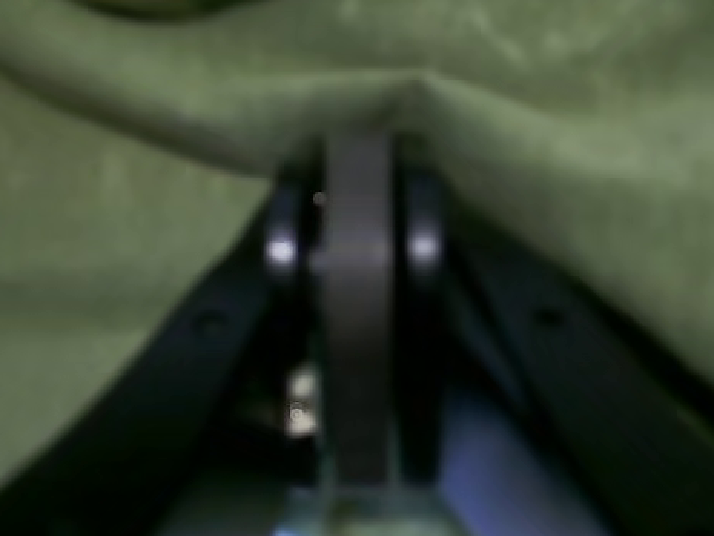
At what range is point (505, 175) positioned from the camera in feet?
0.380

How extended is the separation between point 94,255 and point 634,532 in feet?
0.337

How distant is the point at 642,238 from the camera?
0.360 feet

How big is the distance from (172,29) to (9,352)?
0.058 metres

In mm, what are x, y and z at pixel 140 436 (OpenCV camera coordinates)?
(-18, 14, 70)

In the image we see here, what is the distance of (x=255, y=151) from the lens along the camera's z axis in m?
0.129

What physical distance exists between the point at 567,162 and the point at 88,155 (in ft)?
0.256

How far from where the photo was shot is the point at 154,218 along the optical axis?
0.136 meters

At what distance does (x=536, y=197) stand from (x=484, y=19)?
0.099 feet

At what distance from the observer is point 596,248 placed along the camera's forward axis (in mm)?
111

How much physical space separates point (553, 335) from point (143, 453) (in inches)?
1.57

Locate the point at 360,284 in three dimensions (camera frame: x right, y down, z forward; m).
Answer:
(0.000, 0.002, 0.091)

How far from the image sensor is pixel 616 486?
63 mm

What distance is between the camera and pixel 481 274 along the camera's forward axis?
0.303ft

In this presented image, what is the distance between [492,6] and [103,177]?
6.8 cm

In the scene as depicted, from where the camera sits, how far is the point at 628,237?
11.0 centimetres

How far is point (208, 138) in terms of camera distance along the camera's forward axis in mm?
131

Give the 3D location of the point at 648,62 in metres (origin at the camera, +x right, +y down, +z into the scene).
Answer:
(0.042, -0.030, 0.120)
